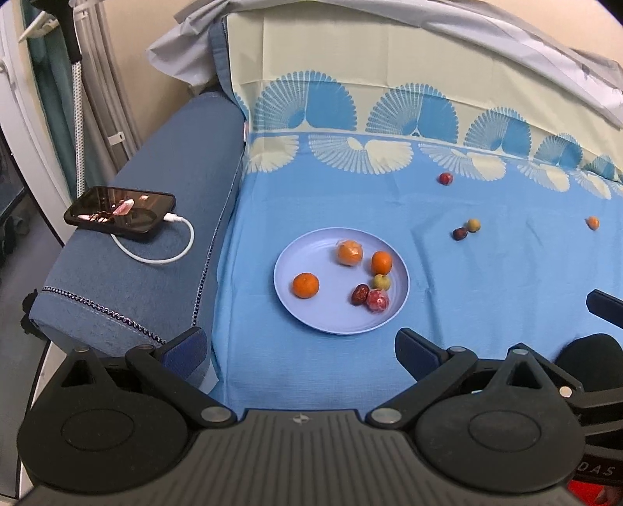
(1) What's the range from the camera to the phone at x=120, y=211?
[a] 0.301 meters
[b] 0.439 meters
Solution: a
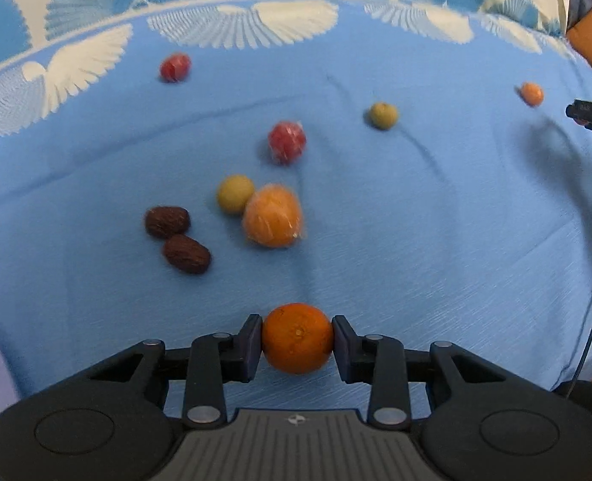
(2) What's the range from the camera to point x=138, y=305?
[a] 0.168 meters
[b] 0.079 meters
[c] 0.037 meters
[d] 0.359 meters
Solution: a
